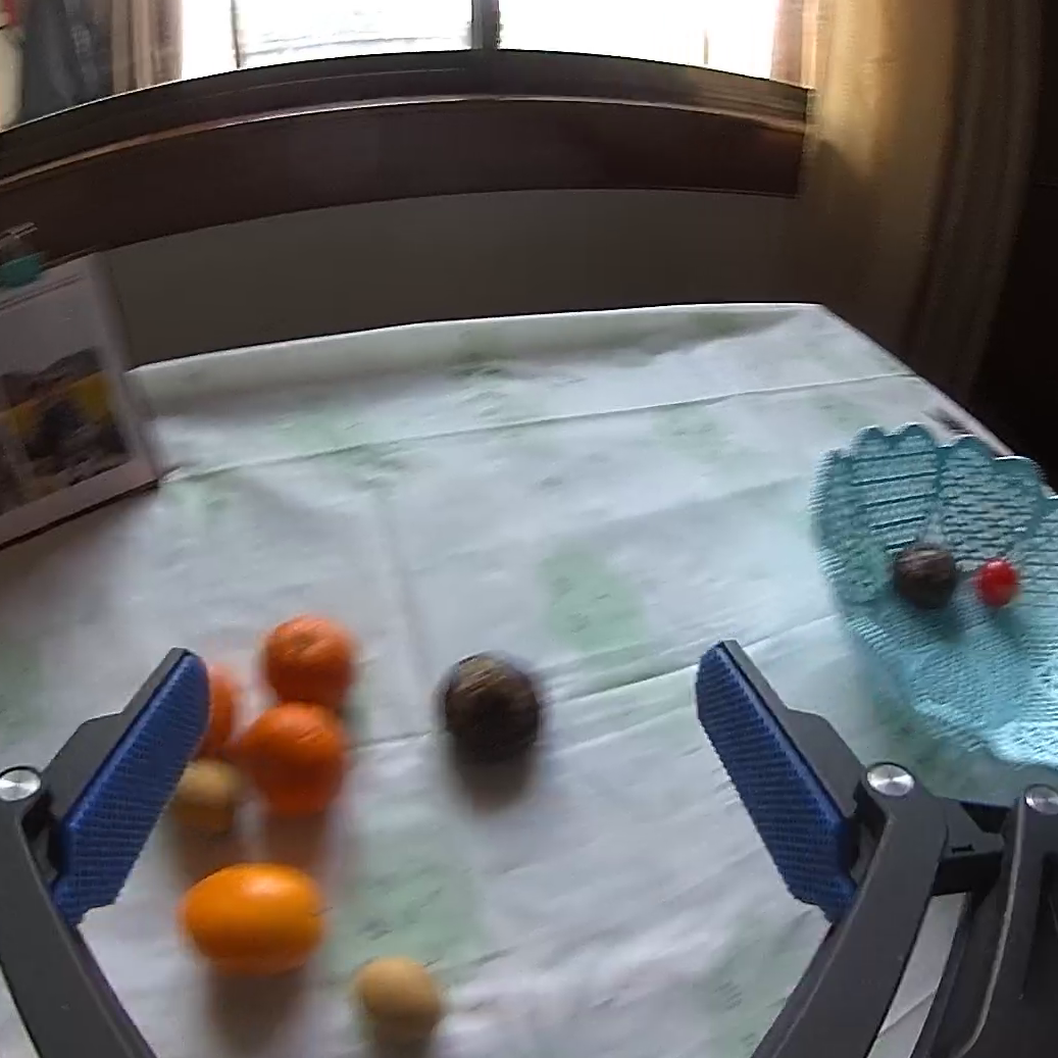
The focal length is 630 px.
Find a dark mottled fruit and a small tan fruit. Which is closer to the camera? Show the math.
Dark mottled fruit: at (490, 701), depth ≈ 20.9 cm
Small tan fruit: at (206, 793), depth ≈ 18.0 cm
Compare the depths: 18.0 < 20.9
Closer: small tan fruit
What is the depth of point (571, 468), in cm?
34.9
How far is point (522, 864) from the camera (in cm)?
18.0
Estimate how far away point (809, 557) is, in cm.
28.5
